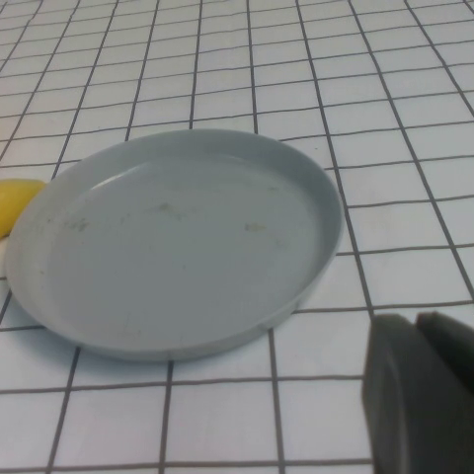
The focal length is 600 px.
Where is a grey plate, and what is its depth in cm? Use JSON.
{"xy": [169, 238], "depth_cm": 36.1}
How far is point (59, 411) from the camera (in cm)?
28.1
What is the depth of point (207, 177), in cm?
40.2
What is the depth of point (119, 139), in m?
0.469
